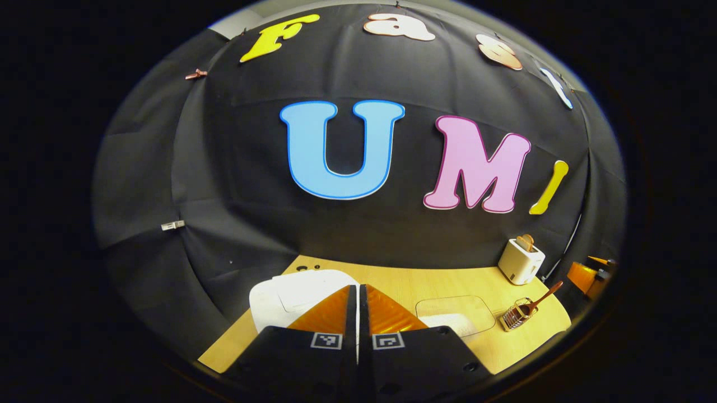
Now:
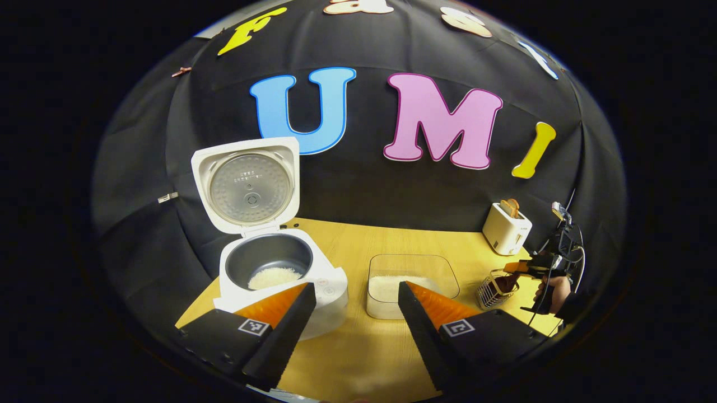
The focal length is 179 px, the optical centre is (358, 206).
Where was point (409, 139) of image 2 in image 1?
[449, 187]
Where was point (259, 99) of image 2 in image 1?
[290, 126]
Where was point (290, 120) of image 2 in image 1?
[327, 157]
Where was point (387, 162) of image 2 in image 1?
[423, 209]
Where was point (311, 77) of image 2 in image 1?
[356, 109]
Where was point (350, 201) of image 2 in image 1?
[380, 244]
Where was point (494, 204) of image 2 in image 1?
[510, 240]
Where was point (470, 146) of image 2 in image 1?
[500, 192]
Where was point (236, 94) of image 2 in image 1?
[262, 116]
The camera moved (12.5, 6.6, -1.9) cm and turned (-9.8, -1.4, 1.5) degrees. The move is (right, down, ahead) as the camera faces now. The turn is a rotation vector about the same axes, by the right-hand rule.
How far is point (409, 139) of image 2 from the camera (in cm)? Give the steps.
Same point in image 1: (449, 187)
Lens distortion: too large to triangulate
Depth ≈ 46.3 cm
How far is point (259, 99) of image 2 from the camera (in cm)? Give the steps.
Same point in image 1: (290, 126)
Lens distortion: too large to triangulate
Depth ≈ 40.6 cm
